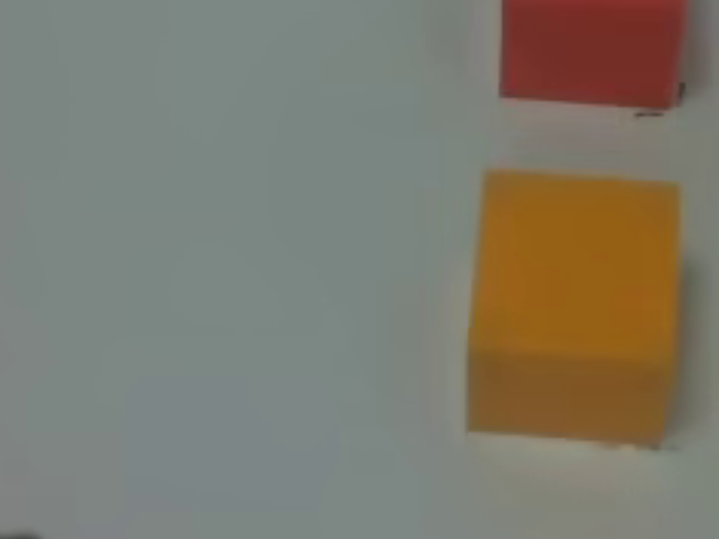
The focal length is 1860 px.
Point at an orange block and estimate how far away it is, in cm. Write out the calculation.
Position in the image: (573, 313)
Endpoints: (565, 435), (588, 179)
Apparent size = sqrt((588 - 565)**2 + (435 - 179)**2) = 257 px
True size ~ 5.4 cm
Depth = focal length * true size / apparent size = 1860 * 5.4 / 257 = 39.1 cm
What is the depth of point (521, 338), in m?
0.36
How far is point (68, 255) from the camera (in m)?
0.41
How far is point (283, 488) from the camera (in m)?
0.39
